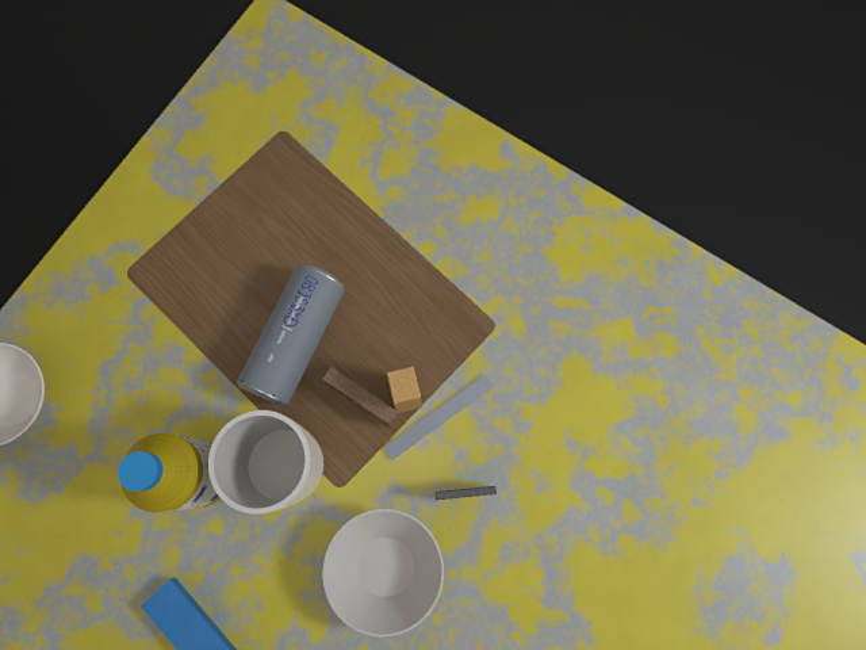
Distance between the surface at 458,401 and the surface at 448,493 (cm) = 9.6
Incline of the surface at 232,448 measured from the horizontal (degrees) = 88
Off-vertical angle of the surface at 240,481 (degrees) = 3
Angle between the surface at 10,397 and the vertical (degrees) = 90
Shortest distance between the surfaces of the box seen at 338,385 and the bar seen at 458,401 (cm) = 1.2
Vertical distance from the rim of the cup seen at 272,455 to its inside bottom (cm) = 9.9
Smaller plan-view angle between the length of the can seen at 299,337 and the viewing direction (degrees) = 23
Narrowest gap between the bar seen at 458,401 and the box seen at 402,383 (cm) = 1.0
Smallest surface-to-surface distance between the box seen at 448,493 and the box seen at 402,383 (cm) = 8.2
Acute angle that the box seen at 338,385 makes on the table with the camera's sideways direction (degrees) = 33
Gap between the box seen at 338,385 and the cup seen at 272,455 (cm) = 4.7
